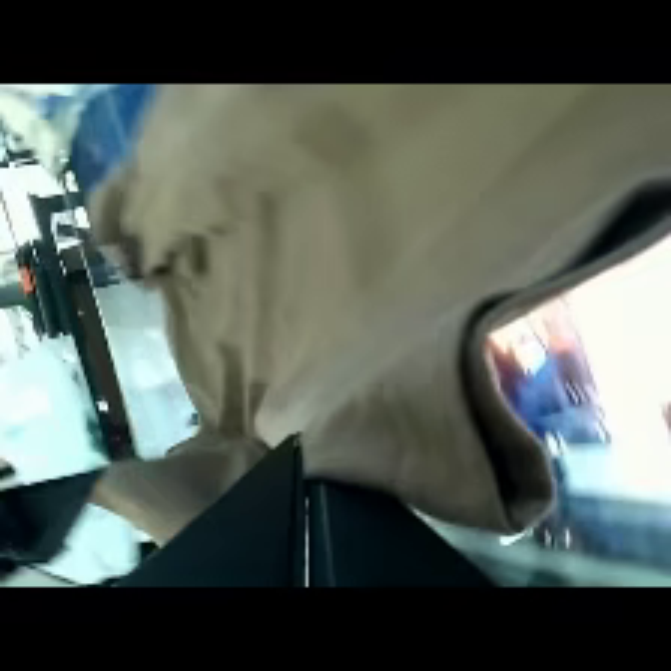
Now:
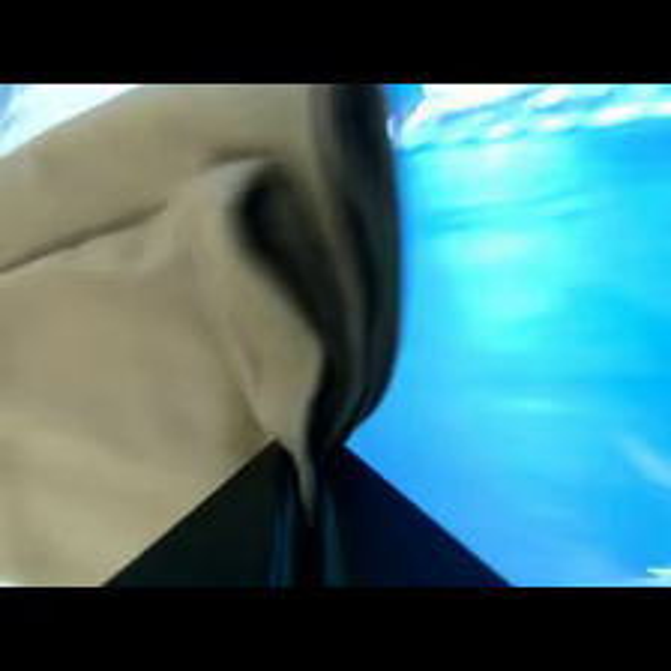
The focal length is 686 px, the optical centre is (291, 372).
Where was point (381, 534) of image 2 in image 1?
on the gripper
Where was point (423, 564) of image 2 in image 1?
on the gripper
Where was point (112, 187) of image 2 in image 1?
out of view
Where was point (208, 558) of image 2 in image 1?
on the gripper
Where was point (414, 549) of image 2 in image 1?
on the gripper
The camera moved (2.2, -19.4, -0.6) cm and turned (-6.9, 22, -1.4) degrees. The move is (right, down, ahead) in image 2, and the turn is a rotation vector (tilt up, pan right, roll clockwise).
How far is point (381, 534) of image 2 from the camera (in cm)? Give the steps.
Same point in image 1: it moves with the camera, so can't triangulate
Estimated depth ≈ 11.3 cm
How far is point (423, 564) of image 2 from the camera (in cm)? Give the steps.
Same point in image 1: it moves with the camera, so can't triangulate
Estimated depth ≈ 10.4 cm
